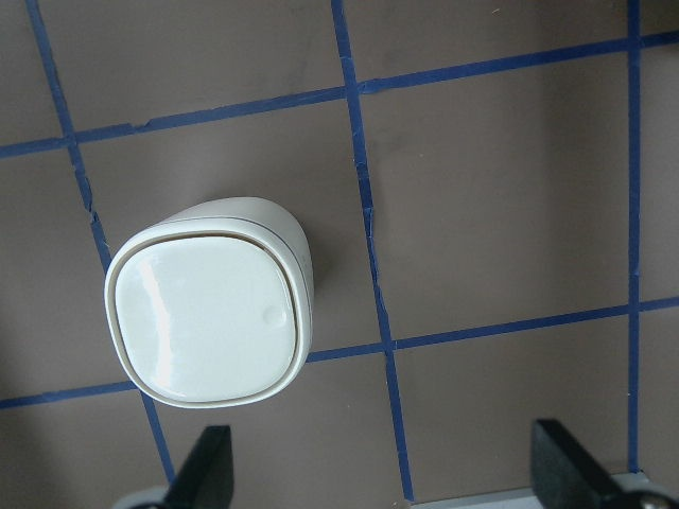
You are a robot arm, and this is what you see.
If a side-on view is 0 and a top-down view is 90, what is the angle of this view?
73 deg

